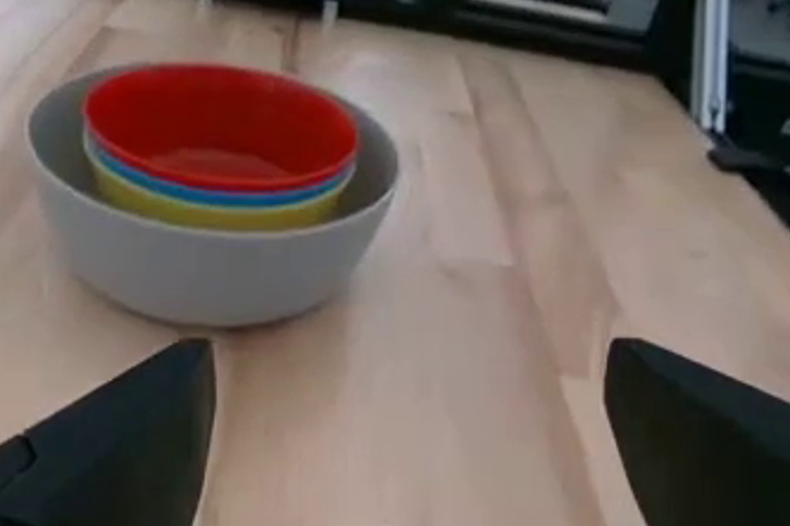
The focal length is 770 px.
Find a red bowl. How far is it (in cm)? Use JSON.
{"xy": [215, 132], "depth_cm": 36.1}
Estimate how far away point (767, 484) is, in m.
0.073
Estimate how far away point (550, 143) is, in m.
0.528
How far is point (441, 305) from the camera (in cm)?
35.5
